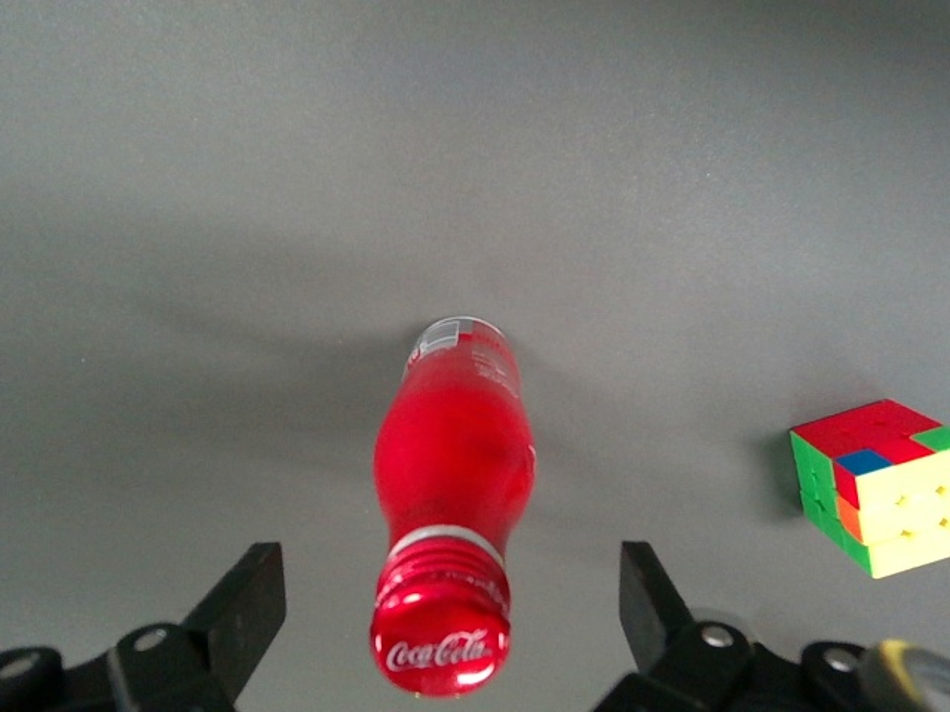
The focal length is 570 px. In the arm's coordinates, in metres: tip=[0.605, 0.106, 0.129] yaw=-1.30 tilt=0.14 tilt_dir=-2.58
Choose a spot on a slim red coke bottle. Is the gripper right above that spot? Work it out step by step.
Slim red coke bottle: at (450, 506)
Going straight down, the gripper lands at: (445, 552)
Error right in the picture ~ 0.003 m
Error up in the picture ~ 0.021 m
Picture right, in the arm's axes = (cos(yaw), sin(yaw)) = (cos(-1.30), sin(-1.30)) = (0.267, -0.964)
Picture up, in the arm's axes = (-sin(yaw), cos(yaw)) = (0.964, 0.267)
Move = error right * picture right + error up * picture up = 0.003 * (0.267, -0.964) + 0.021 * (0.964, 0.267) = (0.021, 0.003) m
Target = tip + move = (0.605, 0.106) + (0.021, 0.003) = (0.626, 0.109) m
Length of the move = sqrt(0.021**2 + 0.003**2) = 0.021 m
Lined up (within 0.02 m)? 0.021 >= 0.02, so no
